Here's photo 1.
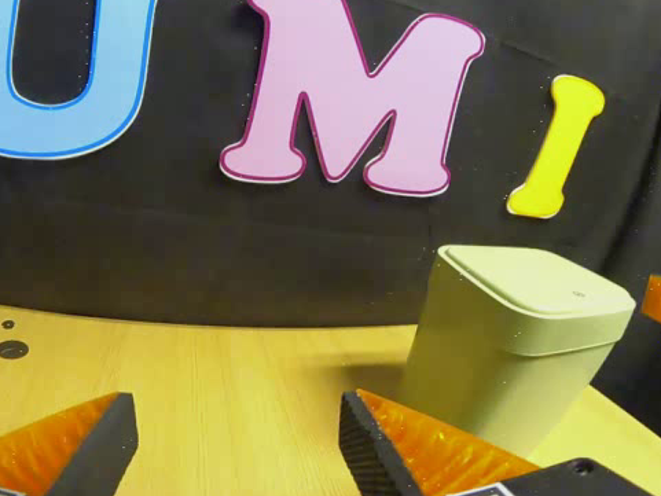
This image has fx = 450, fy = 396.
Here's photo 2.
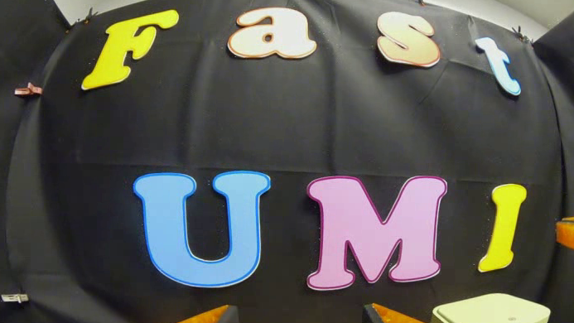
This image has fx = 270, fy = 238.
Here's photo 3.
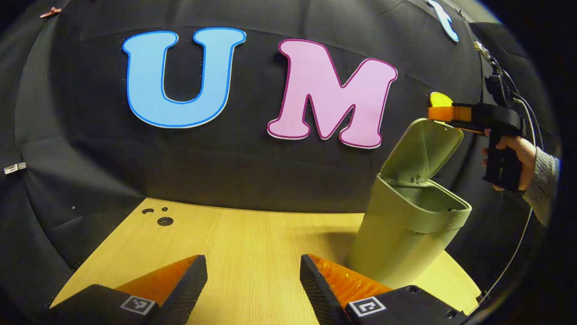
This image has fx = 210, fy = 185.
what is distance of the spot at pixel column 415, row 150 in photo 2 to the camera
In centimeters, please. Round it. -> The depth is 60 cm.
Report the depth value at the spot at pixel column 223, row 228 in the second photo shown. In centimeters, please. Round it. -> Estimated at 57 cm.
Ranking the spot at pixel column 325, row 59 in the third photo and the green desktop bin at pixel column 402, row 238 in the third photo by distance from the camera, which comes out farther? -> Probably the spot at pixel column 325, row 59 in the third photo.
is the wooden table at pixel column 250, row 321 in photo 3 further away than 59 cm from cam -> no
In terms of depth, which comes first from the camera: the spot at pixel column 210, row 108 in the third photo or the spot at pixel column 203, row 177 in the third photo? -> Looks like the spot at pixel column 210, row 108 in the third photo.
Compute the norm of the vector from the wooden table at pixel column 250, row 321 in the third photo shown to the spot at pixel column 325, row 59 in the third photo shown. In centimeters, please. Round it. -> Around 69 cm.
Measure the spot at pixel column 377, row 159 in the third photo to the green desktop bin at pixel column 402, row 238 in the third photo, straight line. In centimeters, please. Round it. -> roughly 36 cm
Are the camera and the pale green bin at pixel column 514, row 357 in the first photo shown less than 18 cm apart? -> no
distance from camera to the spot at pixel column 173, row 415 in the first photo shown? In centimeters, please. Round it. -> Looks like 50 cm.
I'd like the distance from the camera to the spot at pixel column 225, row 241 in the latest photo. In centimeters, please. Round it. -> 50 cm, roughly.
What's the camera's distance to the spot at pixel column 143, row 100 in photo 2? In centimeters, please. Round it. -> 62 cm, roughly.
